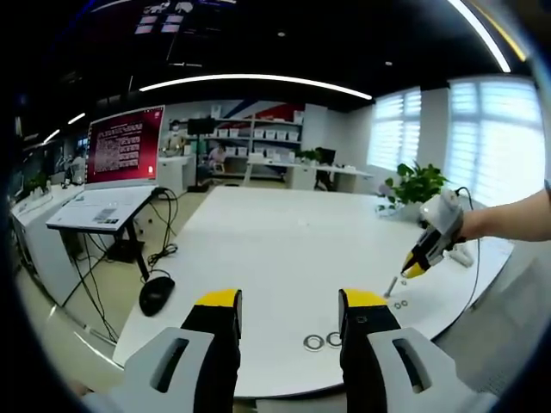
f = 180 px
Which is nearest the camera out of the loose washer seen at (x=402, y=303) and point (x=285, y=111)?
loose washer seen at (x=402, y=303)
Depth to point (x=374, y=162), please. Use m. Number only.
3.98
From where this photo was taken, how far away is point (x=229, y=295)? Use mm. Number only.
94
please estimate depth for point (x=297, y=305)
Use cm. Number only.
34
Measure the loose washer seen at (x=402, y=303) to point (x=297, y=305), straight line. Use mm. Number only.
260
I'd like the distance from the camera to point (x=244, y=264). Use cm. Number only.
46
